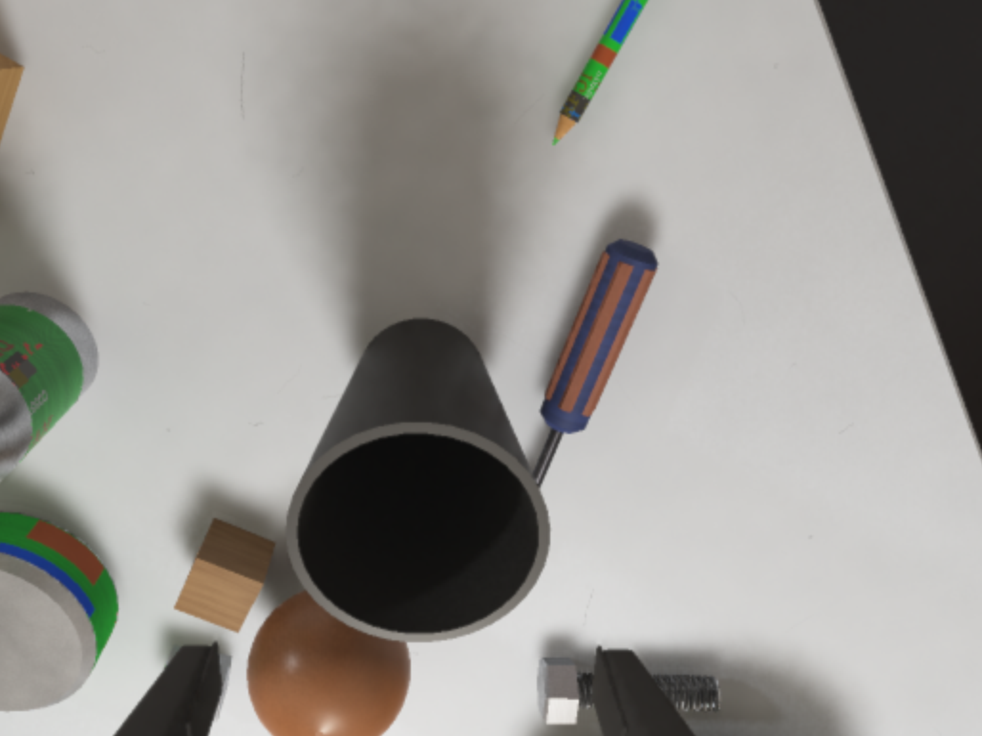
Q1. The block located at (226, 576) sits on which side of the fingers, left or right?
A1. left

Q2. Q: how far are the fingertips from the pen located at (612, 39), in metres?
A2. 0.203 m

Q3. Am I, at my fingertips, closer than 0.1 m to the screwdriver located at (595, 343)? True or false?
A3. false

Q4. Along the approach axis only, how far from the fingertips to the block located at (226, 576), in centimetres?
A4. 15.5 cm

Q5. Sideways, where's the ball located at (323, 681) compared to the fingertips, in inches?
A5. left 1.3 in

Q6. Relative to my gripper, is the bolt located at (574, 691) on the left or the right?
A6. right

